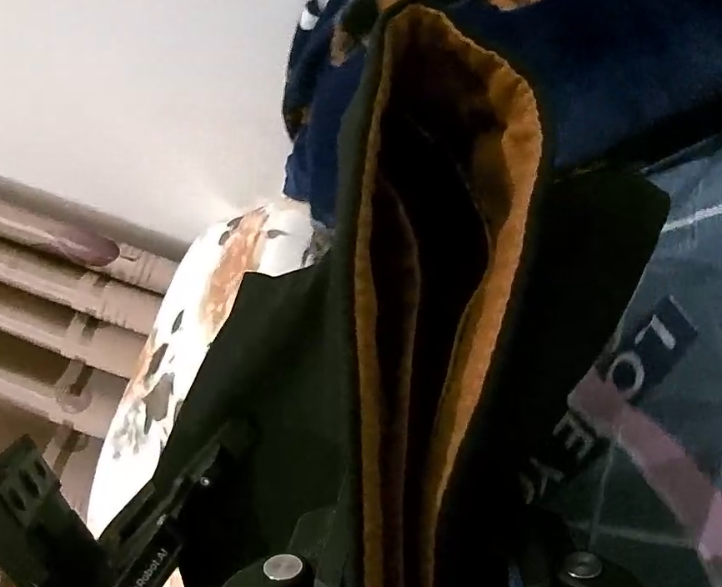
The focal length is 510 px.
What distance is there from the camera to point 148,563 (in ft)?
0.668

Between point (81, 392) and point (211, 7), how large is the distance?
2.526ft

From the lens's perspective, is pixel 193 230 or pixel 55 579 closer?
pixel 55 579

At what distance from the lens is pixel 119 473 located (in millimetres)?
690

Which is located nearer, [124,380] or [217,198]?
[217,198]

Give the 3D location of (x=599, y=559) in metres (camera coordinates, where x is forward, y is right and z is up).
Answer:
(0.071, 0.039, -0.045)

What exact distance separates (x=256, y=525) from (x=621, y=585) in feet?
0.664

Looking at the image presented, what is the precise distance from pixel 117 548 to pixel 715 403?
0.287 metres

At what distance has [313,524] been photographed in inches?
3.65

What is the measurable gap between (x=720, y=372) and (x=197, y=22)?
52.6 cm

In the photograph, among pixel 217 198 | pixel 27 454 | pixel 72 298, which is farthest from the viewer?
pixel 72 298

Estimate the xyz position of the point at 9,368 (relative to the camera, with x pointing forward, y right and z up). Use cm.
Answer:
(83.9, -70.4, -12.7)

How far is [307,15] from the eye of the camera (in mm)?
401

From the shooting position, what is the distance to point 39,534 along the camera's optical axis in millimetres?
193

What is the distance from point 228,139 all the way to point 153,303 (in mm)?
468

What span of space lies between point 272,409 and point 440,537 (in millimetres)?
170

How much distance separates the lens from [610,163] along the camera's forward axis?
0.668ft

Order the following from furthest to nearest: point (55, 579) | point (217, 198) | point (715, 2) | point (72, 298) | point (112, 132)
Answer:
point (72, 298)
point (217, 198)
point (112, 132)
point (55, 579)
point (715, 2)

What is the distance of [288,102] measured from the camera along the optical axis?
0.483 m

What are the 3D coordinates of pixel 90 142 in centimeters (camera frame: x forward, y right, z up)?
(72.1, -43.8, 24.5)

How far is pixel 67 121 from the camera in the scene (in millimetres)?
669

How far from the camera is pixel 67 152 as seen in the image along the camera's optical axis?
753 mm

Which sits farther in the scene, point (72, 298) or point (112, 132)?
point (72, 298)
